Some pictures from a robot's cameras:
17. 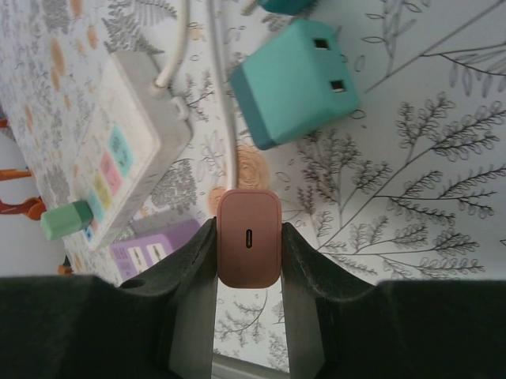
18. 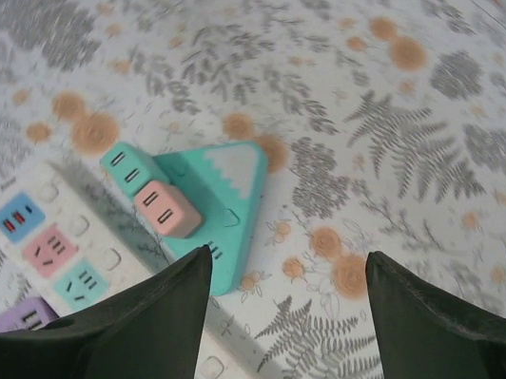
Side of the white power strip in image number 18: left.
